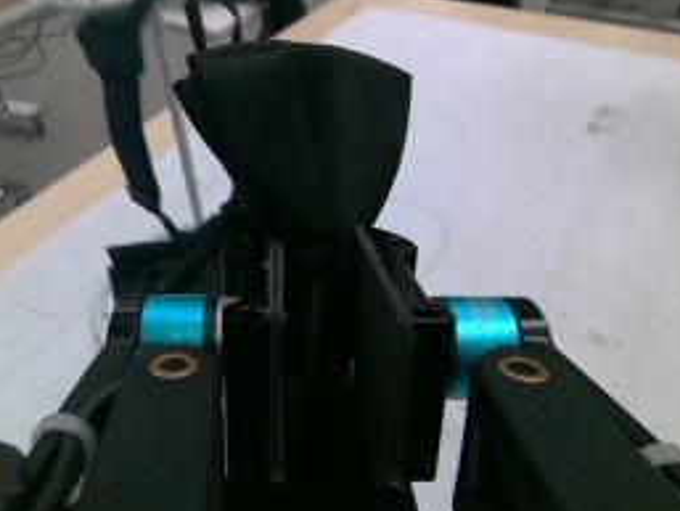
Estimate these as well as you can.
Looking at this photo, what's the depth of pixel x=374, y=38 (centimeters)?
62.6 cm

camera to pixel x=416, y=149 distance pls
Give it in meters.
0.472 m

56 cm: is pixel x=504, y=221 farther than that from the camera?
no

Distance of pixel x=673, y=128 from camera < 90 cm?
yes

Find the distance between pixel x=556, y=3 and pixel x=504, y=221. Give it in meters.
2.216 m

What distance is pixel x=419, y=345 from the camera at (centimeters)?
7.2 cm

